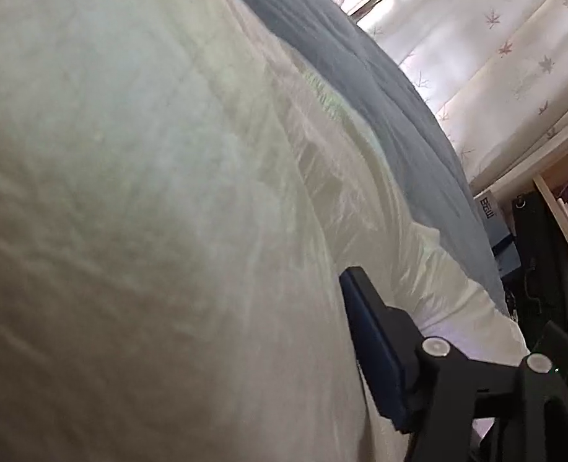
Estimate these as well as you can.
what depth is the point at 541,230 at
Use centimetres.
It's 145.4 centimetres away.
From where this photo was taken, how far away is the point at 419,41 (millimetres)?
Estimated at 1322 millimetres.
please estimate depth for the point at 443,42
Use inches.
It's roughly 52.0 inches from the lens.
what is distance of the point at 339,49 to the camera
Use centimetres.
The point at 339,49 sits about 69.1 centimetres away.
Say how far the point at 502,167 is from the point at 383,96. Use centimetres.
Roughly 119.3 centimetres.
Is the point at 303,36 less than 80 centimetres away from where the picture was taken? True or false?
true
